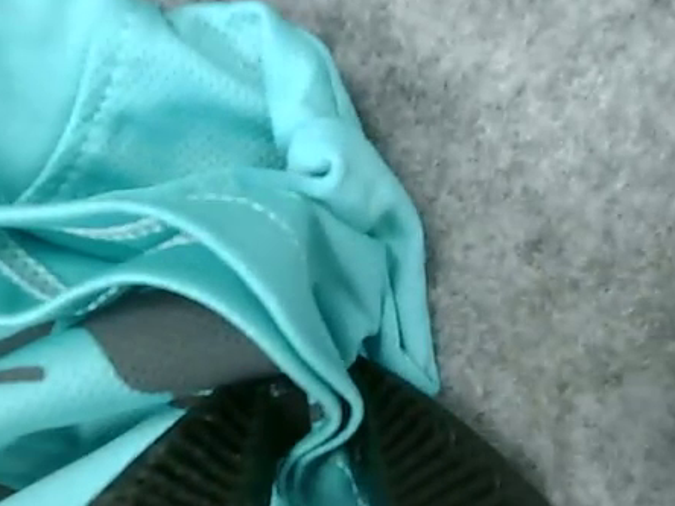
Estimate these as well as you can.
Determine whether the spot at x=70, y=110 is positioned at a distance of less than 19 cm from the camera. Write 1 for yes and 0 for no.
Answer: 1
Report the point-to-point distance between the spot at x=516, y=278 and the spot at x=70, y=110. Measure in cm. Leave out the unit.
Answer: 7.8
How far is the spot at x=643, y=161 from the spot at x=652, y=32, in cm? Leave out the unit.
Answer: 2.0
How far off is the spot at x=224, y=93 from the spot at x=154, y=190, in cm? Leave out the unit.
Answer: 1.8
